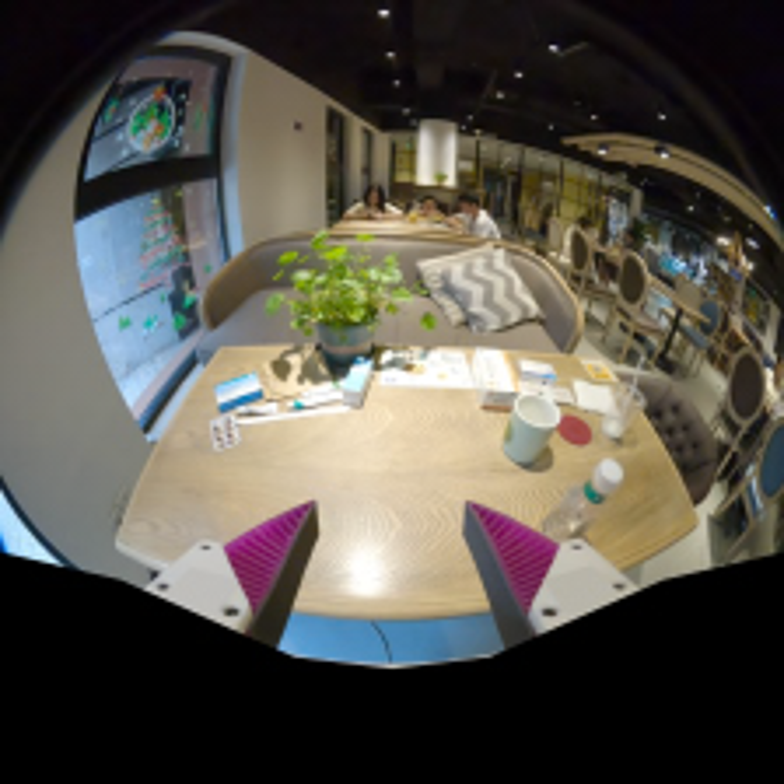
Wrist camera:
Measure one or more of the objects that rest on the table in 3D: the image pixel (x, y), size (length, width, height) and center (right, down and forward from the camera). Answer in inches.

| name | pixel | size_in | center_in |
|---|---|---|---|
| white mug | [533, 421] | [3.8, 3.4, 3.8] | [9.5, 2.7, 19.6] |

